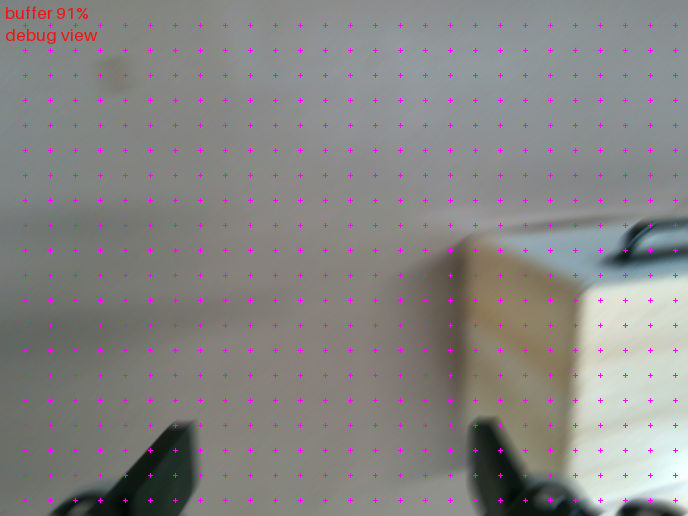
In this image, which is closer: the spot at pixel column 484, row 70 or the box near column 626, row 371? the box near column 626, row 371
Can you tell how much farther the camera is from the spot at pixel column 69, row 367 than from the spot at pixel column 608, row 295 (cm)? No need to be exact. Around 13 centimeters deeper.
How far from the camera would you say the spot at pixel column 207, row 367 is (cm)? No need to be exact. 52 centimeters, roughly.
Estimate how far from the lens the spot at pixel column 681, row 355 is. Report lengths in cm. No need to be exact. Its depth is about 38 centimeters.
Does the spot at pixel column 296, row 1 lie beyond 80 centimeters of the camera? No.
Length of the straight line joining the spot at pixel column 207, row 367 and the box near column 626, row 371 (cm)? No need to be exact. Roughly 41 centimeters in a straight line.
